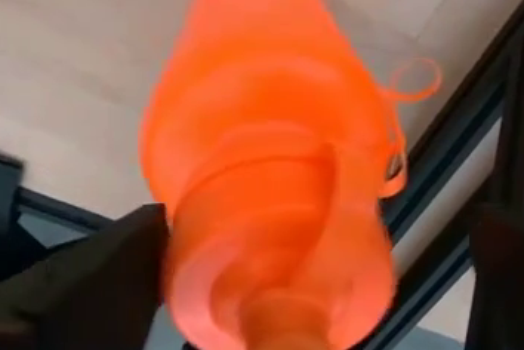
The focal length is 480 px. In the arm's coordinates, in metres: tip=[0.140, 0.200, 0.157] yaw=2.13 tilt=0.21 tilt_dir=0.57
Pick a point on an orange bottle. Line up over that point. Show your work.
Orange bottle: at (268, 152)
Where the gripper would land: (316, 220)
Offset right in the picture ≈ -0.011 m
Offset up in the picture ≈ 0.016 m
Picture right, in the arm's axes = (cos(yaw), sin(yaw)) = (cos(2.13), sin(2.13)) = (-0.531, 0.848)
Picture up, in the arm's axes = (-sin(yaw), cos(yaw)) = (-0.848, -0.531)
Move = offset right · picture right + offset up · picture up = -0.011 · (-0.531, 0.848) + 0.016 · (-0.848, -0.531) = (-0.008, -0.018) m
Goal = tip + move = (0.140, 0.200) + (-0.008, -0.018) = (0.132, 0.182) m
Distance to move = √((-0.008)² + (-0.018)²) = 0.01970 m
Lined up already (within 0.02 m)? 0.01970 < 0.02, so yes
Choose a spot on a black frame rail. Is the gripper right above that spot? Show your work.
Black frame rail: at (517, 153)
Where the gripper would land: (316, 220)
Offset right in the picture ≈ 0.095 m
Offset up in the picture ≈ -0.041 m, ignoring height (the point only appears above the landing spot because of the viewpoint)
Picture right, in the arm's axes = (cos(yaw), sin(yaw)) = (cos(2.13), sin(2.13)) = (-0.531, 0.848)
Picture up, in the arm's axes = (-sin(yaw), cos(yaw)) = (-0.848, -0.531)
Move = offset right · picture right + offset up · picture up = 0.095 · (-0.531, 0.848) + (-0.041) · (-0.848, -0.531) = (-0.016, 0.102) m
Goal = tip + move = (0.140, 0.200) + (-0.016, 0.102) = (0.124, 0.302) m
Distance to move = √((-0.016)² + 0.102²) = 0.103 m
Lined up (within 0.02 m)? 0.103 ≥ 0.02, so no
